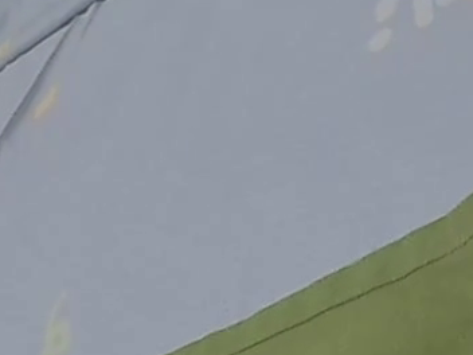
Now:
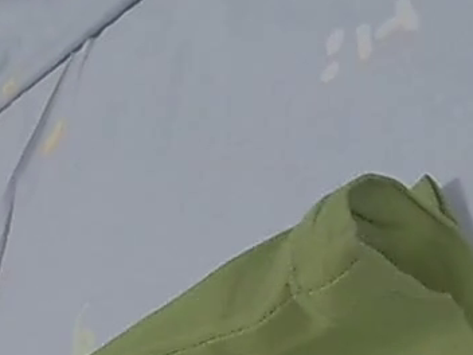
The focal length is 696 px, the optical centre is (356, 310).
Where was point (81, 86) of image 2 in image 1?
[81, 51]
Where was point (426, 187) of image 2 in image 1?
out of view
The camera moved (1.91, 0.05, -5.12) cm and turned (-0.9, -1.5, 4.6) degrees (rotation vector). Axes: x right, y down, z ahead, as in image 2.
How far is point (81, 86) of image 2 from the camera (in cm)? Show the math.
Match in image 1: (81, 51)
Lens distortion: too large to triangulate
Depth ≈ 50.8 cm
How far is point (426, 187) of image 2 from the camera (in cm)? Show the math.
Match in image 1: out of view, so can't triangulate
Depth ≈ 22.8 cm
